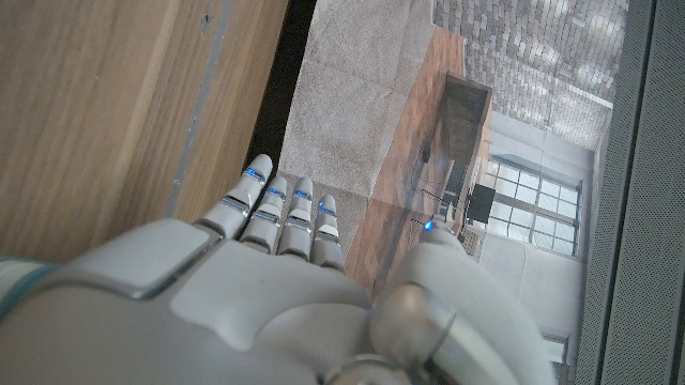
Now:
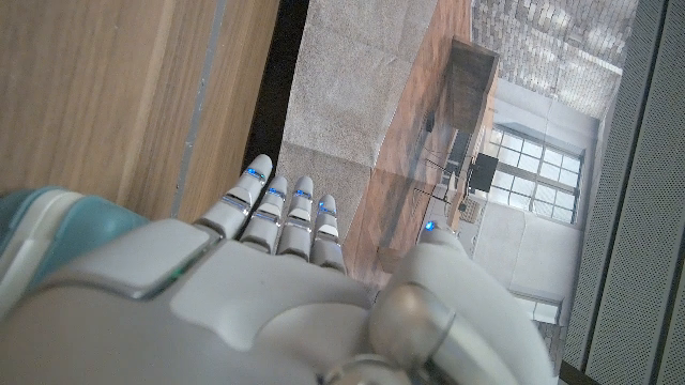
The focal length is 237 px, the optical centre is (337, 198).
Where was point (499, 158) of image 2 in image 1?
[496, 189]
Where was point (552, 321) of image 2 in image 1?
[559, 360]
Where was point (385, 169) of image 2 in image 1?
[382, 199]
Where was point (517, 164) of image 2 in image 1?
[515, 195]
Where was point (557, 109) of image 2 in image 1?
[551, 141]
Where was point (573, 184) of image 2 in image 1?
[572, 215]
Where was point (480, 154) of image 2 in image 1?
[477, 185]
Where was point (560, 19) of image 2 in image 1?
[549, 56]
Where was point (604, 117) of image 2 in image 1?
[598, 149]
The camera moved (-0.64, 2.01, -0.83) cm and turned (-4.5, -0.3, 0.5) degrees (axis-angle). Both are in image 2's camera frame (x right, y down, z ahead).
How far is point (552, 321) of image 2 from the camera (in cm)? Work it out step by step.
Same point in image 1: (559, 360)
Lens distortion: small, but non-square pixels can throw off triangulation
Depth by eye: about 59.9 cm
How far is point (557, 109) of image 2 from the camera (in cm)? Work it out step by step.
Same point in image 1: (551, 141)
Lens distortion: small, but non-square pixels can throw off triangulation
Depth by eye: about 57.0 cm
